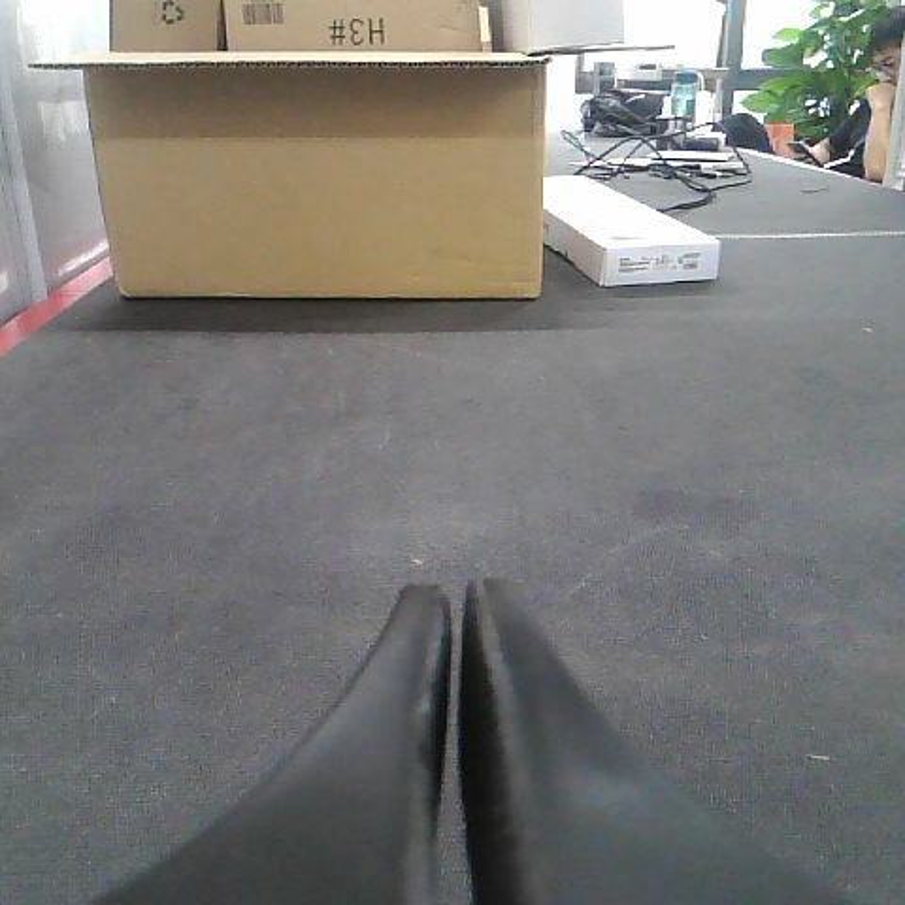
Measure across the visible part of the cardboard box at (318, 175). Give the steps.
Physical size ≈ 44.4 cm
Edges: (98, 175), (542, 175)
Size in pixels = 542 − 98 = 444 px
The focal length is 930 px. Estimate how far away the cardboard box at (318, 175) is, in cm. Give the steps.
Depth = focal length × physical size / size in pixels = 930 × 44.4 / 444 = 93.0 cm
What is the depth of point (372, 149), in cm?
93.0
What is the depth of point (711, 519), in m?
0.531
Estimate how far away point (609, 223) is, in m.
1.154
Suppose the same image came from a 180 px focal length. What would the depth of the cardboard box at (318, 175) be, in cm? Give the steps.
Depth = focal length × physical size / size in pixels = 180 × 44.4 / 444 = 18.0 cm
